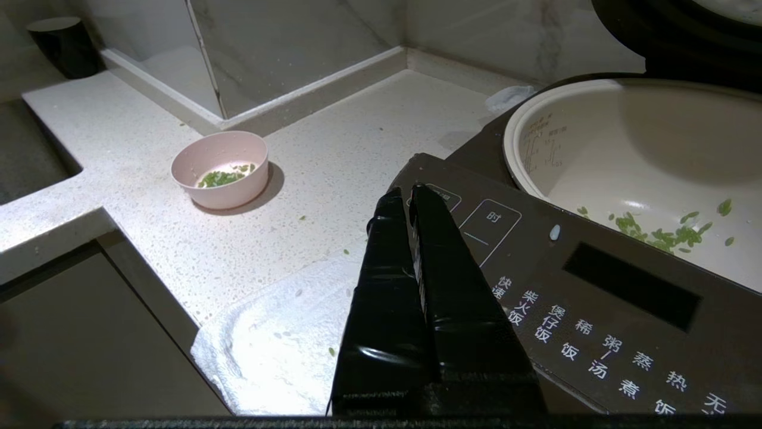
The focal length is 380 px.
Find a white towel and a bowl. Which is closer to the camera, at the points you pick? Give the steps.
White towel: at (260, 352), depth ≈ 32.9 cm
Bowl: at (228, 149), depth ≈ 52.3 cm
Compare the depths: 32.9 < 52.3
Answer: white towel
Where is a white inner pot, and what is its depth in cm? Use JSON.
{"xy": [641, 146], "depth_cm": 34.4}
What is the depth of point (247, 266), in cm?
40.7
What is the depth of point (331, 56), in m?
0.642
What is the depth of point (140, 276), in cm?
57.9
